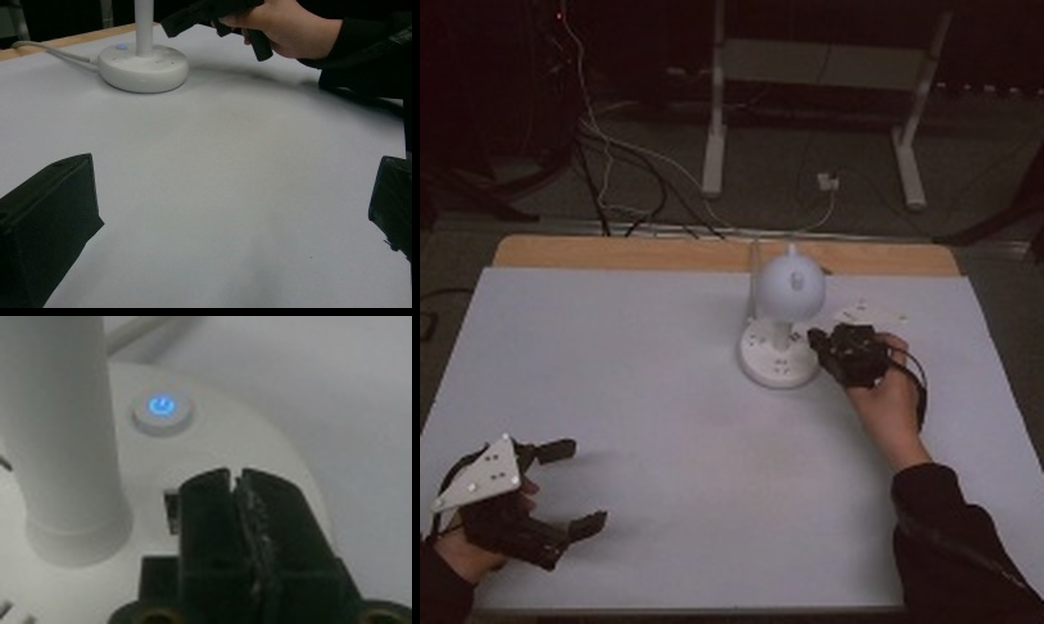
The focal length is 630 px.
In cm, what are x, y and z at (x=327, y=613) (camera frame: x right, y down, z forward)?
(1.5, 1.8, 7.7)

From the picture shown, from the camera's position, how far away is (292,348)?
0.232 meters

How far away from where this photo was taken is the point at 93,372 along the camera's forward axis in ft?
0.337

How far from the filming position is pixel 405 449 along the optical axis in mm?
202

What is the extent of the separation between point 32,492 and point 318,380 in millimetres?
129

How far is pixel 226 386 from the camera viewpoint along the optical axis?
0.712ft

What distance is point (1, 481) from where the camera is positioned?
0.484ft

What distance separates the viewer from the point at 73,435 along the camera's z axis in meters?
0.109

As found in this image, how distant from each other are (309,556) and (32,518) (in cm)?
7.0

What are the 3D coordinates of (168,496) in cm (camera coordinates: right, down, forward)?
(-0.9, 0.6, 14.7)

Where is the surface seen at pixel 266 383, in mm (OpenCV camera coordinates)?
(20, -30, 219)

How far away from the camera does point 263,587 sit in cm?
7.9

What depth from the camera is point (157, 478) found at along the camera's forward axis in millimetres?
150

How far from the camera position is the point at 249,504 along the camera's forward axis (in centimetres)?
9.7
